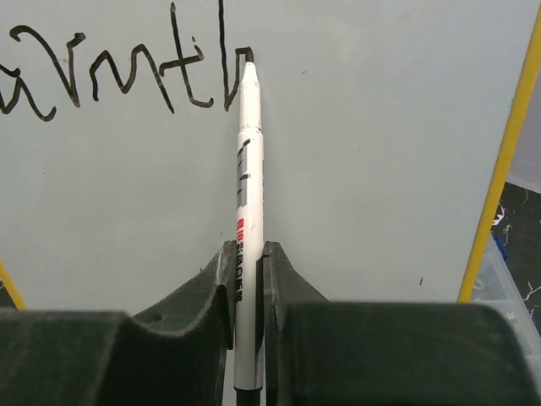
Can you tell if the spot at pixel <199, 123> is closer to the camera than the spot at pixel <275, 253>? Reply YES or NO.
Answer:
NO
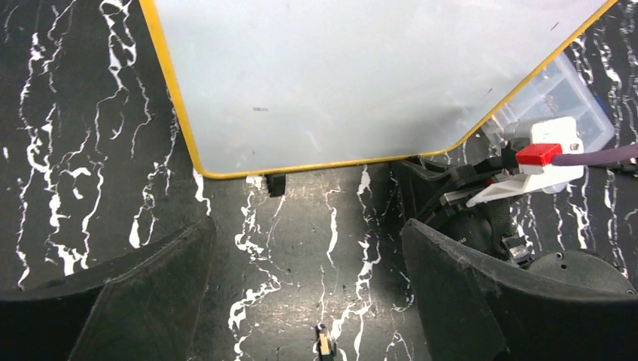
Can you tell if the spot at pixel <360, 235> is closer to the camera than the spot at pixel <561, 138>? Reply YES or NO.
Answer:
NO
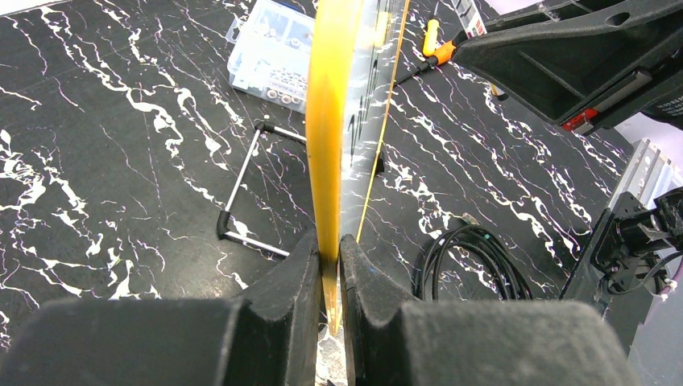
Can you tell if the spot at pixel <204, 70> is closer to the camera than the spot at pixel <645, 212>? Reply YES or NO.
Answer:
YES
